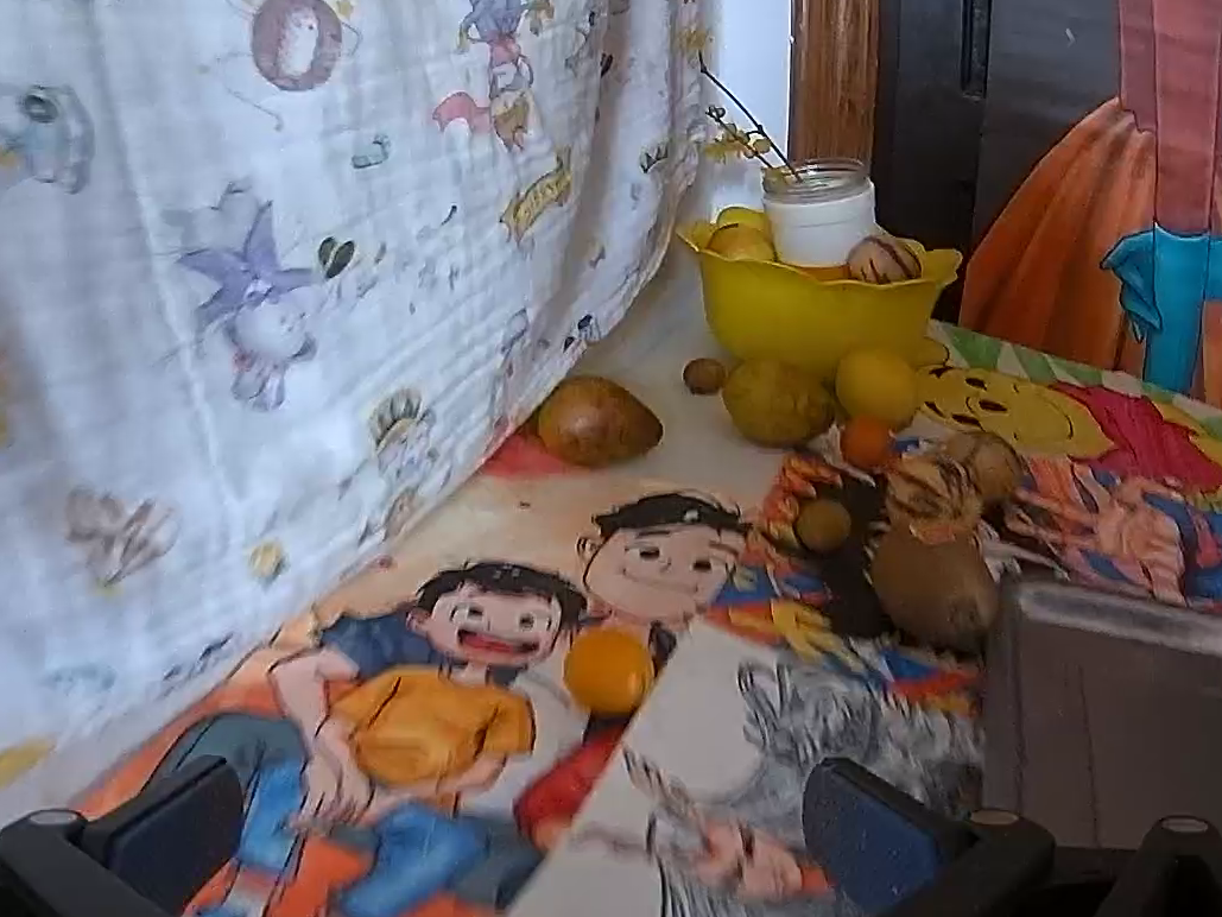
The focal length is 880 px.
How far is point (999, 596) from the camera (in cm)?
38.4
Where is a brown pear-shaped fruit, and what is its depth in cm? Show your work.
Position in the image: (596, 423)
Opposite edges: (555, 387), (629, 461)
Apparent span = sqrt((629 - 555)^2 + (461 - 387)^2) = 105 px
True span: about 6.0 cm
Depth = focal length * true span / apparent span = 880 * 6.0 / 105 = 50.3 cm
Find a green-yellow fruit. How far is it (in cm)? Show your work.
Position in the image: (778, 402)
Opposite edges: (720, 391), (833, 418)
Apparent span = sqrt((833 - 720)^2 + (418 - 391)^2) = 116 px
True span: about 7.3 cm
Depth = focal length * true span / apparent span = 880 * 7.3 / 116 = 55.4 cm
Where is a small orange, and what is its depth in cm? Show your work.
Position in the image: (608, 669)
Opposite edges: (563, 671), (654, 671)
Apparent span = 654 - 563 = 91 px
True span: about 3.5 cm
Depth = focal length * true span / apparent span = 880 * 3.5 / 91 = 33.8 cm
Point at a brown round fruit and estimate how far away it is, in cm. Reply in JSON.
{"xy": [935, 589], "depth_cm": 35.6}
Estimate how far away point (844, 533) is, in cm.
43.3
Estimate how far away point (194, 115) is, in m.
0.22
